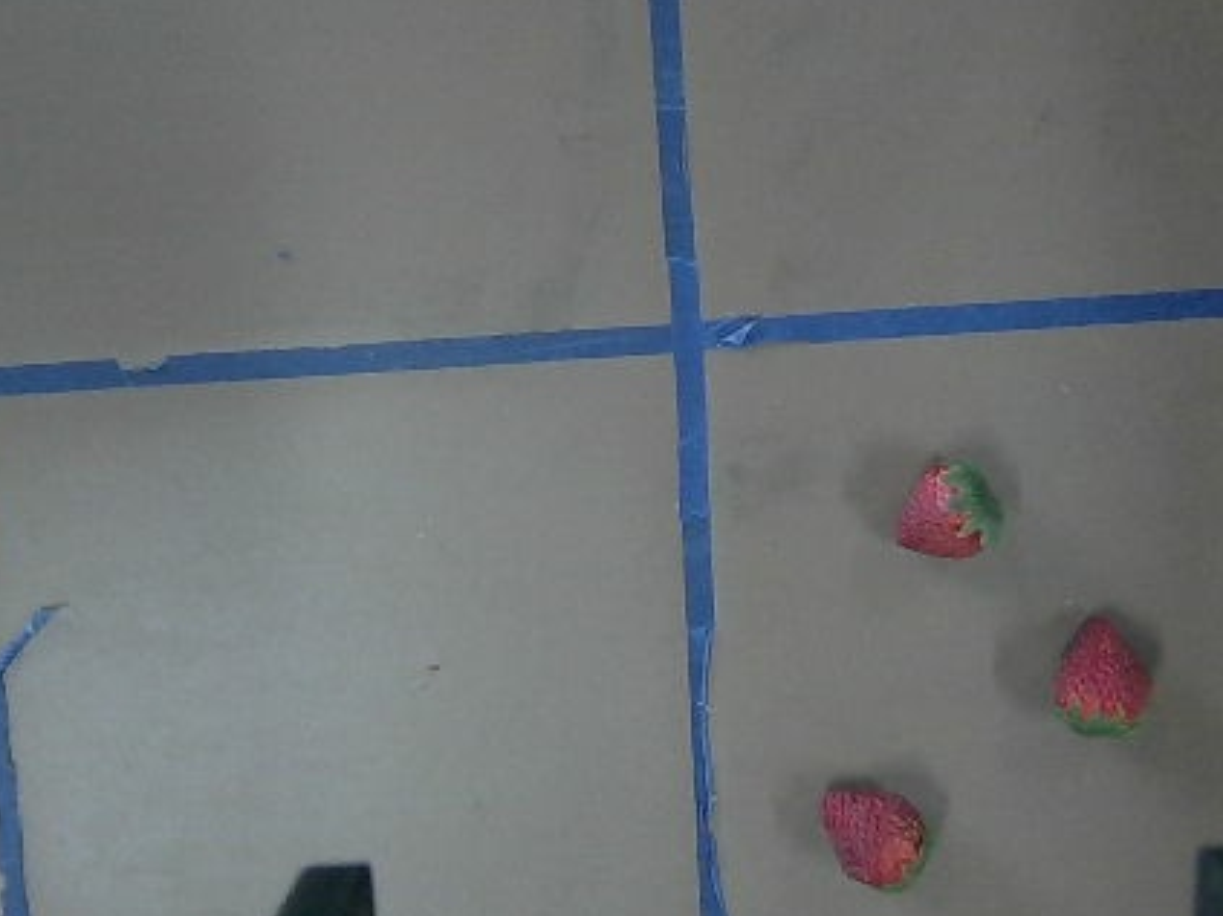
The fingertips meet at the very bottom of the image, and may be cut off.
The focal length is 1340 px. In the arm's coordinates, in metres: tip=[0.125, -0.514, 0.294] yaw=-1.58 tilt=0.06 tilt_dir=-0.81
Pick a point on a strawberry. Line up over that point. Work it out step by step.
Strawberry: pixel (949, 515)
Going straight down, the gripper lands at: (685, 516)
Error right in the image ~ 0.084 m
Error up in the image ~ 0.002 m
Image right, in the arm's axes = (cos(yaw), sin(yaw)) = (cos(-1.58), sin(-1.58)) = (-0.009, -1.000)
Image up, in the arm's axes = (-sin(yaw), cos(yaw)) = (1.000, -0.009)
Move = error right * image right + error up * image up = 0.084 * (-0.009, -1.000) + 0.002 * (1.000, -0.009) = (0.001, -0.084) m
Target = tip + move = (0.125, -0.514) + (0.001, -0.084) = (0.126, -0.598) m
Length of the move = sqrt(0.001**2 + (-0.084)**2) = 0.084 m
Lined up to begin with (within 0.02 m)? 0.084 >= 0.02, so no
